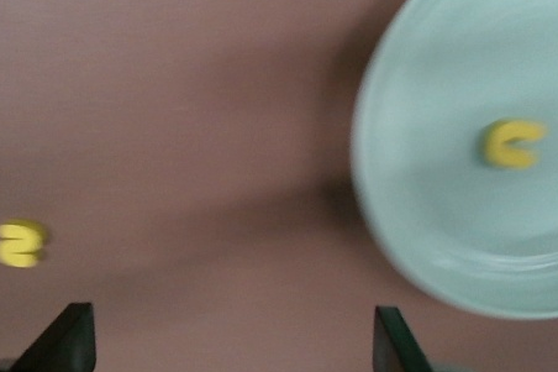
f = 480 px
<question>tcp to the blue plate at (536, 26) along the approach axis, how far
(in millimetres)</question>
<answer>about 73 millimetres</answer>
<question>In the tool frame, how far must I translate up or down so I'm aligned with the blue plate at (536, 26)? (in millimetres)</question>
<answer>107 millimetres up</answer>
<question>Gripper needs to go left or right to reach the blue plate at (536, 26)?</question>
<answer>right</answer>
